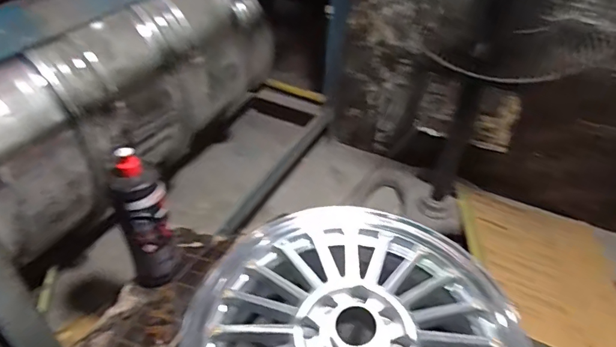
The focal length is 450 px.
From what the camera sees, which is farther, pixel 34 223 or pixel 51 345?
pixel 34 223

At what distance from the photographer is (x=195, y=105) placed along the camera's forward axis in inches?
39.86

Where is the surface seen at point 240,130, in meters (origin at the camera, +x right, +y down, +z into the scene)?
(-0.207, -0.131, 1.378)

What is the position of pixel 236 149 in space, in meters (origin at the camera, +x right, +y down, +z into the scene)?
(-0.218, -0.074, 1.378)

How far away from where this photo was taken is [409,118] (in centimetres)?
120.8

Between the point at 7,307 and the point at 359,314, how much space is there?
405 millimetres

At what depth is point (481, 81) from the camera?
0.933 metres

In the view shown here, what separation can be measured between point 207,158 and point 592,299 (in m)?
1.029

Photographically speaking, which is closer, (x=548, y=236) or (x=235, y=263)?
(x=235, y=263)

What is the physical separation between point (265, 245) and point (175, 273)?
0.254m

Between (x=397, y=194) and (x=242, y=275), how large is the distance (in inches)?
27.42

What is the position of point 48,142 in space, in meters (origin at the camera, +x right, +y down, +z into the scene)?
(-0.446, -0.053, 0.775)

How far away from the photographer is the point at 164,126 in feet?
3.159

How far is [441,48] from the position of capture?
109.7cm

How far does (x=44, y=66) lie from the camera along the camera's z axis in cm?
72.0

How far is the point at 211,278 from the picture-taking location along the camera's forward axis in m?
0.602

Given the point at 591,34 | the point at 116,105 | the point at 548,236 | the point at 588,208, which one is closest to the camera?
the point at 116,105

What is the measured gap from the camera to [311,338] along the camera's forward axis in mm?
552

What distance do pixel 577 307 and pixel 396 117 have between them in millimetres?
632

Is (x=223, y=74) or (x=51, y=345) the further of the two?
(x=223, y=74)

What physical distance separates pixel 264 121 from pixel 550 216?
33.76 inches

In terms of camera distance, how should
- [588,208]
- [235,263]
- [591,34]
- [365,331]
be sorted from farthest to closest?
[588,208] → [591,34] → [235,263] → [365,331]

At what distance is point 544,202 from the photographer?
1.282 meters
